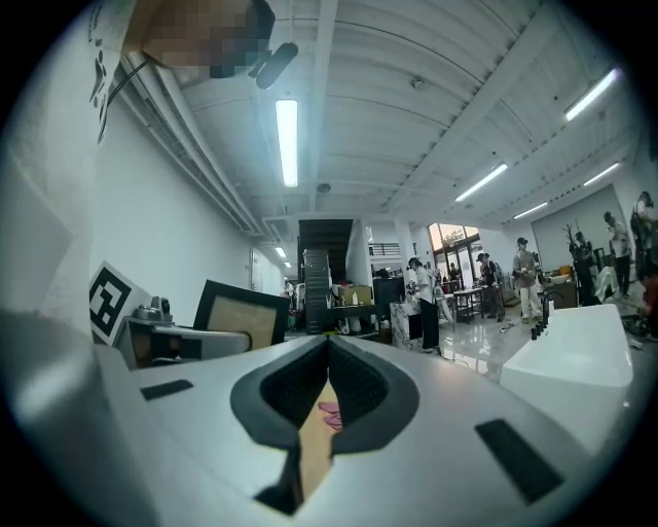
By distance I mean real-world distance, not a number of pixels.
The spot at pixel [374, 216] is how far from the spot at pixel [313, 116]? Use a full sentence.
The direct distance between the spot at pixel [313, 116] and the spot at pixel [374, 216] works out to 2.39 m.

For this photo, is the spot at pixel [353, 210] or the spot at pixel [417, 133] closer to the camera? Use a full sentence.
Looking at the spot at pixel [353, 210] and the spot at pixel [417, 133], what sits nearer the lens is the spot at pixel [417, 133].

Camera-to-spot at pixel [313, 116] range? Use a full sentence.
Measured from the camera, the spot at pixel [313, 116] is 1.14 m away.

how far away is the spot at pixel [236, 243] from the camera in this shot
Use a full sentence.
The estimated depth of the spot at pixel [236, 243] from the camera is 3.00 m.

